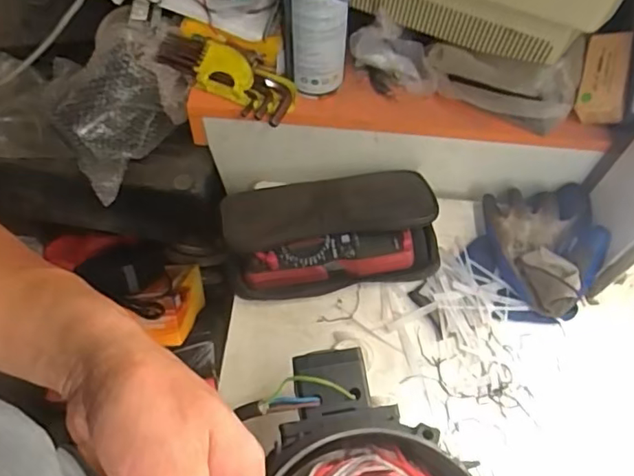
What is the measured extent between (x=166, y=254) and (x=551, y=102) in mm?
652

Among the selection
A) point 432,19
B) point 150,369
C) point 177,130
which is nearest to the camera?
point 150,369

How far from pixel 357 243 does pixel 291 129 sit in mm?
152

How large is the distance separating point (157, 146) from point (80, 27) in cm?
18.8

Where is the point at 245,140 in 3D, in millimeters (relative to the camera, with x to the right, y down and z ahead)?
(-85, -116, 651)

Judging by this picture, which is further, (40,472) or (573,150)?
(573,150)

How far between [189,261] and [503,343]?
1.847ft

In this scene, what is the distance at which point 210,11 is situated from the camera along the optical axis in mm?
596

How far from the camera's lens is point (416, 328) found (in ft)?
1.95

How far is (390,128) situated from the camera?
61.3cm

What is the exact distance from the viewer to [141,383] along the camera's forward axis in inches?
9.25

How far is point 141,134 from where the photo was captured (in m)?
0.68

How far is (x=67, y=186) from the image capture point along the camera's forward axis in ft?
2.43

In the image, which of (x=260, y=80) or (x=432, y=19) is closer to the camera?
(x=432, y=19)

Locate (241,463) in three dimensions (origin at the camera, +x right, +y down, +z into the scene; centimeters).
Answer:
(-3.3, 9.9, 24.1)

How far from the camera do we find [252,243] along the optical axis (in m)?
0.58

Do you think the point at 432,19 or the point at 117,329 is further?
the point at 432,19

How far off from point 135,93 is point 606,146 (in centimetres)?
53.2

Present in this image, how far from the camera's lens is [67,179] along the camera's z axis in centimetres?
73.0

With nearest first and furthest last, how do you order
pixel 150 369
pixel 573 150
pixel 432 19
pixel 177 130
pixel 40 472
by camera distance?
pixel 150 369 < pixel 40 472 < pixel 432 19 < pixel 573 150 < pixel 177 130

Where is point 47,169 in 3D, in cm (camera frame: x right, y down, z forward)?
(-35.6, -9.0, 72.4)

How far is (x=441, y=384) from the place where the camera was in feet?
1.88

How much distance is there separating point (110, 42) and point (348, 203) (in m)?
0.33
